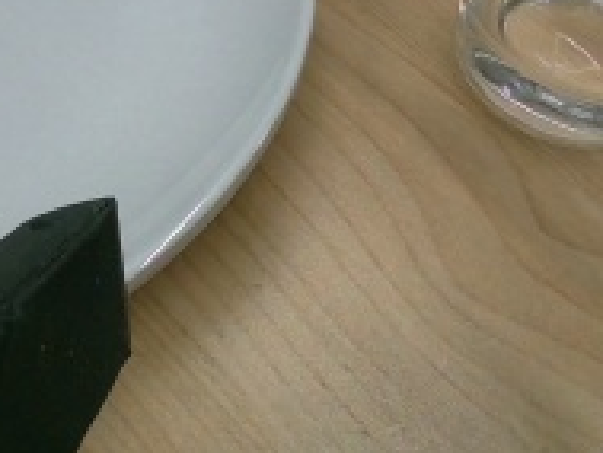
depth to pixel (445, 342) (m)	0.140
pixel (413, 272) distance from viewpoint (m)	0.147
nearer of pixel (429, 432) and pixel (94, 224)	pixel (94, 224)
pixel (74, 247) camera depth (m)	0.079
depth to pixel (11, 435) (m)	0.068
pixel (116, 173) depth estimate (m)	0.148
